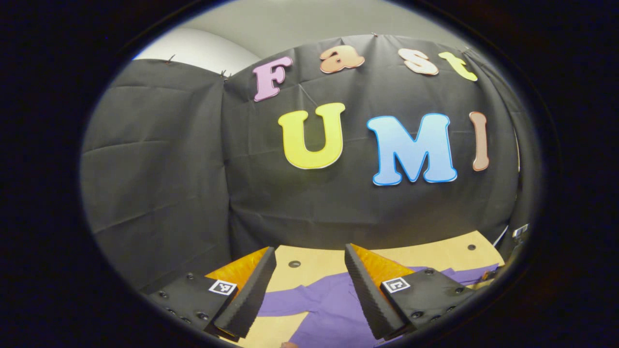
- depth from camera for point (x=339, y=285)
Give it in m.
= 0.444
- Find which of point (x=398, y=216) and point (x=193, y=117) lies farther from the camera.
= point (x=193, y=117)
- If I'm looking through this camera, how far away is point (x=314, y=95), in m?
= 0.731
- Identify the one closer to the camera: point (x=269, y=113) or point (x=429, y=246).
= point (x=429, y=246)
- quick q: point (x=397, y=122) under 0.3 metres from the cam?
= no
